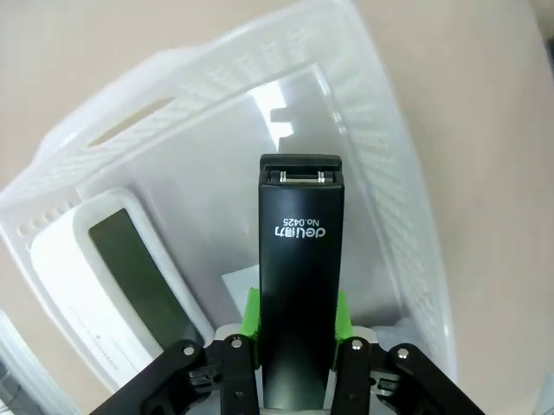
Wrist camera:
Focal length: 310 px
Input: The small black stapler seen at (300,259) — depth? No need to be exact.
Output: about 0.10 meters
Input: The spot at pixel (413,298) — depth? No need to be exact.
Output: about 0.21 meters
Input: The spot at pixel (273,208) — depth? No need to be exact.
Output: about 0.10 meters
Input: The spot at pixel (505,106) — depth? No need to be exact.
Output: about 0.17 meters
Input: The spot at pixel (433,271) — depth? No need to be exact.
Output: about 0.21 meters
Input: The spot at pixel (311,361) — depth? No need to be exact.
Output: about 0.11 meters
